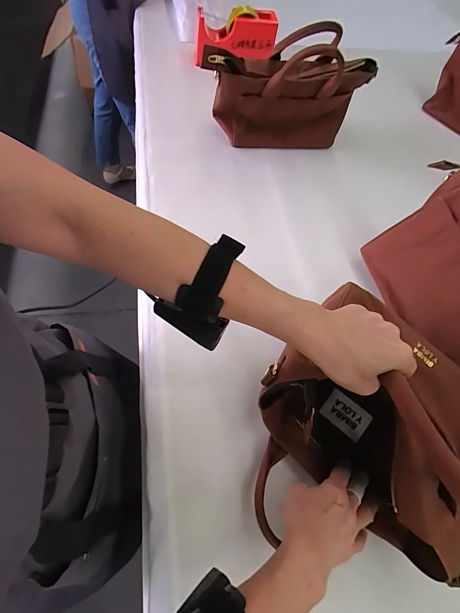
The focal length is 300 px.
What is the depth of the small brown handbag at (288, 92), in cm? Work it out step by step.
Opposite edges: (198, 64), (376, 64)
Real span: about 36.5 cm
Span in pixels = 376 - 198 = 178 px
Depth = focal length * real span / span in pixels = 300 * 36.5 / 178 = 61.5 cm
